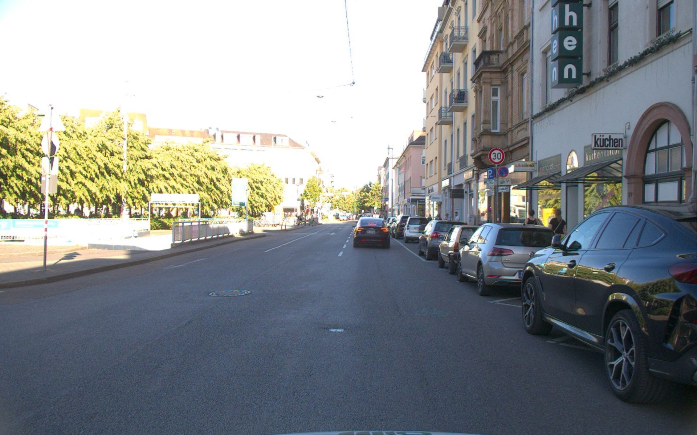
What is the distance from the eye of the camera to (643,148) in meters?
14.7

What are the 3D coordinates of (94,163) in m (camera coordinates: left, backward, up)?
(18.18, -41.06, 3.38)

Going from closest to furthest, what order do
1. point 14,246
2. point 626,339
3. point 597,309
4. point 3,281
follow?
point 626,339, point 597,309, point 3,281, point 14,246

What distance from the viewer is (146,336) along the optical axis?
706 centimetres

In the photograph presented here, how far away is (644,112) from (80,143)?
35701 mm

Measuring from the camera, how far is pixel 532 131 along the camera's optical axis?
2374 cm

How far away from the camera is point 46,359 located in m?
6.01

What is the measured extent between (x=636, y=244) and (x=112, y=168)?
4196cm

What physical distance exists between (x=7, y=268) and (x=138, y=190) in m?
30.2

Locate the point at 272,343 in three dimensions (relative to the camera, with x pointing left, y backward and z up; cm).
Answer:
(95, -679, -143)

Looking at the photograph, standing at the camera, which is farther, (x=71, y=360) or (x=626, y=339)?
(x=71, y=360)

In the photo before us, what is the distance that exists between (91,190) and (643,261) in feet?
134

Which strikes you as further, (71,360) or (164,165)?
(164,165)

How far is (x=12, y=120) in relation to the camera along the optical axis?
33.6 metres

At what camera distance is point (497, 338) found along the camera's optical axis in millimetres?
7403

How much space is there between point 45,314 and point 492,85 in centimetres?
2397

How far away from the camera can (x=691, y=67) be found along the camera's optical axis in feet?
41.0

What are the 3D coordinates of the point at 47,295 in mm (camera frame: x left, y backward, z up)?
(5877, -11209, -1498)

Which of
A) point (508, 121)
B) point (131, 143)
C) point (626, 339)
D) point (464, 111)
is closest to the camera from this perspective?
point (626, 339)

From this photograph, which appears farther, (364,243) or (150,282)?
(364,243)

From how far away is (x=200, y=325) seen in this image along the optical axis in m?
7.82

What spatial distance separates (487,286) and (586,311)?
5.73 m

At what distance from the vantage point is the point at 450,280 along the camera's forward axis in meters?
14.2
